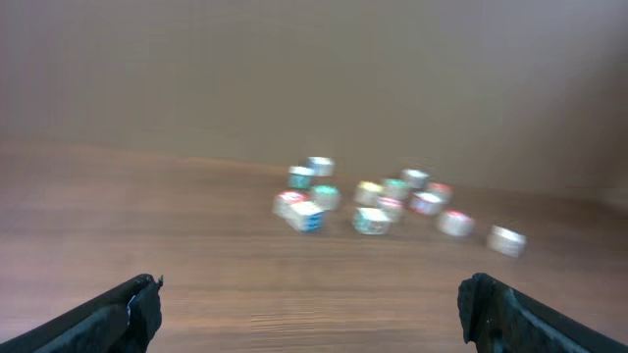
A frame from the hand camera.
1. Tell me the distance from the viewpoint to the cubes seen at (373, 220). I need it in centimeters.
around 47.4cm
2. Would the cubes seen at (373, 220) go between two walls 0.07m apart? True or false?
true
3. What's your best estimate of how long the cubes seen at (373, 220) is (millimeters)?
around 57mm
